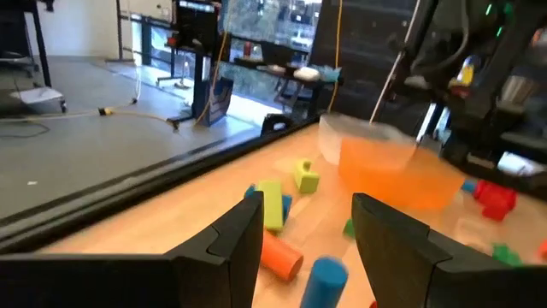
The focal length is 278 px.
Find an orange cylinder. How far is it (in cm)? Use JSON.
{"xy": [280, 256], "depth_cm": 27.8}
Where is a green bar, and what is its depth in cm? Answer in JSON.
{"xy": [271, 204], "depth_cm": 32.9}
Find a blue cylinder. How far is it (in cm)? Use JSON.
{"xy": [325, 280], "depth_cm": 21.5}
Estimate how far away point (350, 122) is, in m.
0.651
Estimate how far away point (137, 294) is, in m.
0.036
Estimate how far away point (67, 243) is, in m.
0.276
